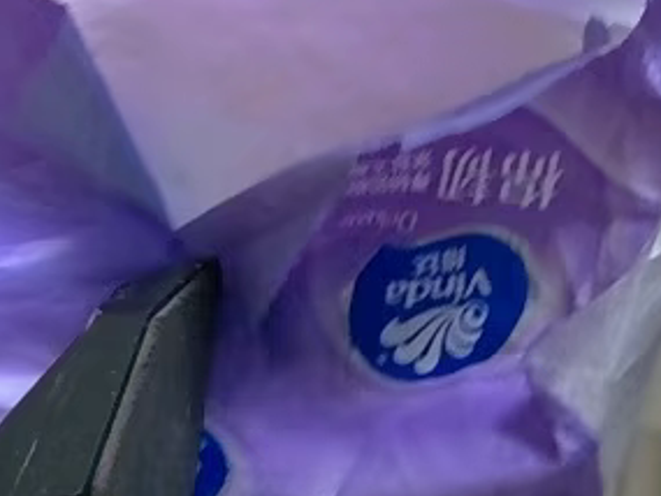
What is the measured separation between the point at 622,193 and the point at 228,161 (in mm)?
53

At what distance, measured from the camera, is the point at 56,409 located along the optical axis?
76mm

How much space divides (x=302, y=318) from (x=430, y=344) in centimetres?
1.6

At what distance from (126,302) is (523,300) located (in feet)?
0.16

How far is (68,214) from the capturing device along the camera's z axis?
0.11m

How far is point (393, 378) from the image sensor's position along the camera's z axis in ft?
0.36

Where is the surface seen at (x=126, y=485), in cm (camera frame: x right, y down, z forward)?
(-1.6, 1.9, 7.4)

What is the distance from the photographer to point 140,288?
3.89 inches

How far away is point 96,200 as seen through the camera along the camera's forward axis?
0.11 metres

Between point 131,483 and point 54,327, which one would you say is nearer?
point 131,483

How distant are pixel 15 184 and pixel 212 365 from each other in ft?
0.11

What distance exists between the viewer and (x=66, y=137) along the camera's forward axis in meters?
0.11

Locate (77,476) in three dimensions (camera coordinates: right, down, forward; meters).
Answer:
(-0.019, 0.017, 0.070)

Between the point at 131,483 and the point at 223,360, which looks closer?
the point at 131,483

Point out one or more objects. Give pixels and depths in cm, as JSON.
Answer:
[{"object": "box", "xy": [300, 221], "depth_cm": 10.8}]

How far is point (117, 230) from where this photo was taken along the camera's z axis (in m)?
0.11

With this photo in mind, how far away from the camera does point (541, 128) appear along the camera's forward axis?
0.381 ft
